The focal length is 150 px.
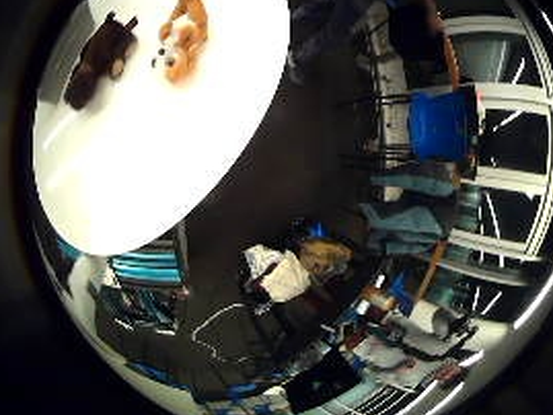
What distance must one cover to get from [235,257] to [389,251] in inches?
47.24

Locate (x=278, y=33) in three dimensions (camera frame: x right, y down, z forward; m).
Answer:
(-0.022, -0.431, 0.238)

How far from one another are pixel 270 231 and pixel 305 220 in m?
0.35

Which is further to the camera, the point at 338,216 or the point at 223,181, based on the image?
the point at 338,216

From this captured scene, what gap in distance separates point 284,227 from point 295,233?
10.5cm

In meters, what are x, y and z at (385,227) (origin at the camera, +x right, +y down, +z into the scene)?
(0.708, 0.169, 0.896)

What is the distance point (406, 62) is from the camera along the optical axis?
105.5 cm

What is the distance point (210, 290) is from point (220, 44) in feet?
5.06

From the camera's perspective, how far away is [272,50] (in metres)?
0.26

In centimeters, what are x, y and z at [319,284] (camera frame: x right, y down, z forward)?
(34.6, 69.9, 131.9)

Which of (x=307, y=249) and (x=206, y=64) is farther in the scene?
(x=307, y=249)

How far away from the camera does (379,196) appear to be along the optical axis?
1.91m

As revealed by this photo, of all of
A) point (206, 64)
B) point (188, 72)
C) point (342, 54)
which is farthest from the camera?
point (342, 54)

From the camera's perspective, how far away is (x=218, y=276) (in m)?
1.24

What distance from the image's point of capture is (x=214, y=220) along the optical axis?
109.7 centimetres

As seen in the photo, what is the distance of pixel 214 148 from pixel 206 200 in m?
0.80

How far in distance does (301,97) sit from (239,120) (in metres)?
1.07

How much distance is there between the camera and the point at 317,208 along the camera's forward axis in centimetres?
147.5

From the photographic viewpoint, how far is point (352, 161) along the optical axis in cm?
155.1

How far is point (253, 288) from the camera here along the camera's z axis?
1.16 metres

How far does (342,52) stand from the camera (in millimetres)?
1032

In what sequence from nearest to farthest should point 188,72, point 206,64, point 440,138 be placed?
point 188,72 < point 206,64 < point 440,138
